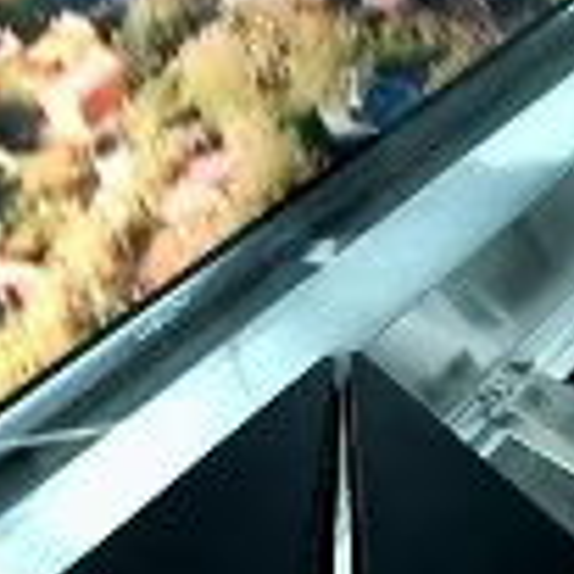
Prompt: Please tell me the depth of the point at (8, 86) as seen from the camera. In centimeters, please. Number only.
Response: 48.4

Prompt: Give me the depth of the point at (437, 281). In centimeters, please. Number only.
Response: 60.4

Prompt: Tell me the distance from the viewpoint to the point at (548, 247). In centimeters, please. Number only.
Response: 65.5

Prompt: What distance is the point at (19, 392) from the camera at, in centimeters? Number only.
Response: 49.7

